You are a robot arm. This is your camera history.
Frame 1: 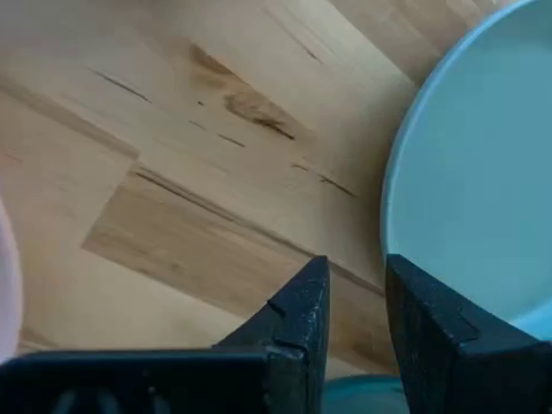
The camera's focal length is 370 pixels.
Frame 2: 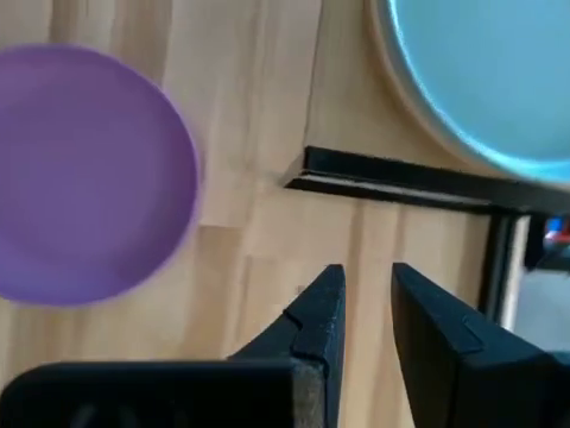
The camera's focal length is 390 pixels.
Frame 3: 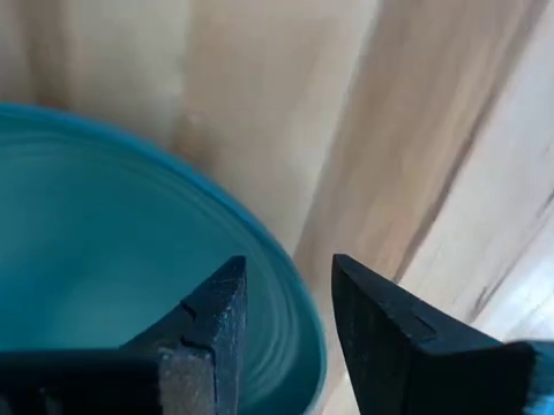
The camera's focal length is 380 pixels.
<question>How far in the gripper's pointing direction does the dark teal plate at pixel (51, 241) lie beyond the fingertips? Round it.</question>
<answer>4 cm</answer>
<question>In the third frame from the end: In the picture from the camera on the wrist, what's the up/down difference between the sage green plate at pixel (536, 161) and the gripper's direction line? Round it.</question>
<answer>up: 1 cm</answer>
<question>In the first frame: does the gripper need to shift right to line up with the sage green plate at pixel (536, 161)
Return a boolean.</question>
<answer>true</answer>
